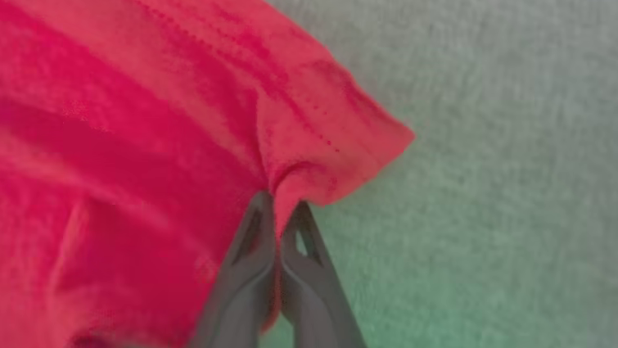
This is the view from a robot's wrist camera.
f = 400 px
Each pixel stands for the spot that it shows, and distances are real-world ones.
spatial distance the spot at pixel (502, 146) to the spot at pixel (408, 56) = 4 cm.
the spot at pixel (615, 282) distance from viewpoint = 15 cm.
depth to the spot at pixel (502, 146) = 15 cm.
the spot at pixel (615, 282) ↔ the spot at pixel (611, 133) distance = 5 cm.
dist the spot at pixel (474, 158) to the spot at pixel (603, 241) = 5 cm.
